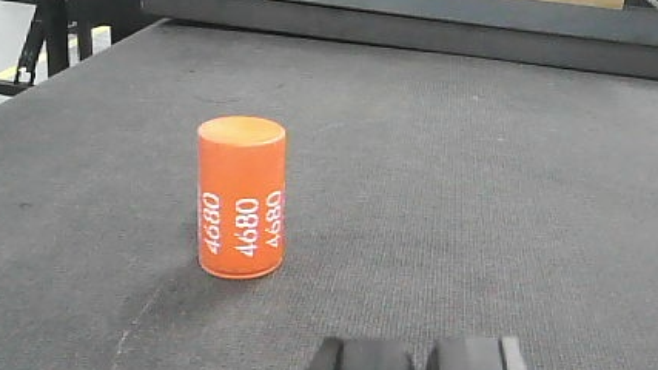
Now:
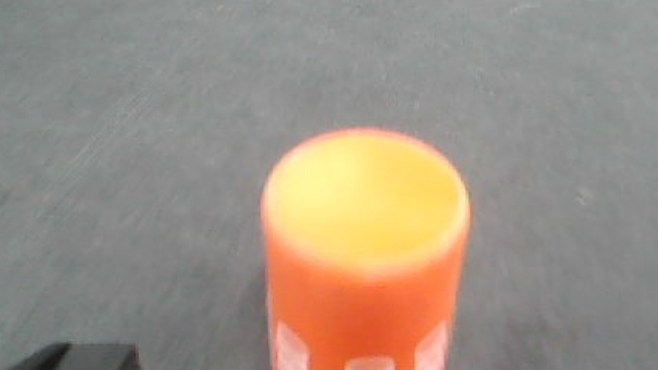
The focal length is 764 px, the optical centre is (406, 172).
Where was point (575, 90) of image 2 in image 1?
[361, 157]
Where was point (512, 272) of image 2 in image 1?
[321, 220]
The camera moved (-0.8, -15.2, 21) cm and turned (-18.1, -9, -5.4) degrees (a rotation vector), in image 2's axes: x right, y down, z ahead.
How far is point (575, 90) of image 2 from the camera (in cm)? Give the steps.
Same point in image 1: (361, 157)
Lens distortion: small
Corrected for the turn = (361, 157) rotated by (18.1, 9, 5.4) degrees = (497, -94)
Shift in y = -94 − 90 = -184 px
Pixels from centre = -94 − 172 = -266 px
Depth = (focal length × move down − pixels from centre × move ahead) ÷ shift = (764 × (-15.2) − (-266) × 21) ÷ (-184) = (-11612.8 − (-5586)) ÷ (-184) = -6026.8 ÷ (-184) = 32.8 cm
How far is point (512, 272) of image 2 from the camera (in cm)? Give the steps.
Same point in image 1: (321, 220)
Lens distortion: small
Corrected for the turn = (321, 220) rotated by (18.1, 9, 5.4) degrees = (449, -28)
Shift in y = -28 − 272 = -300 px
Pixels from centre = -28 − 172 = -200 px
Depth = (focal length × move down − pixels from centre × move ahead) ÷ shift = (764 × (-15.2) − (-200) × 21) ÷ (-300) = (-11612.8 − (-4200)) ÷ (-300) = -7412.8 ÷ (-300) = 24.7 cm
